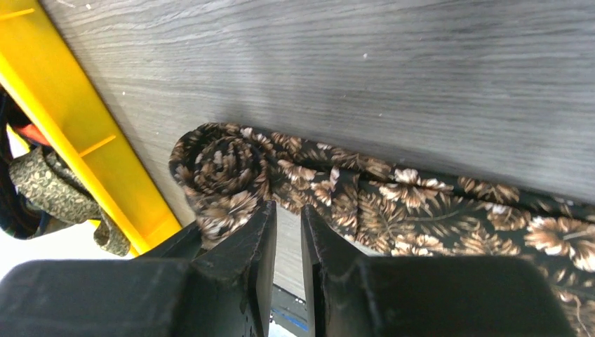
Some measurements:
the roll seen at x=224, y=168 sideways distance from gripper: Left: 1.4 inches
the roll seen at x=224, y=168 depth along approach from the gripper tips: 1.2 inches
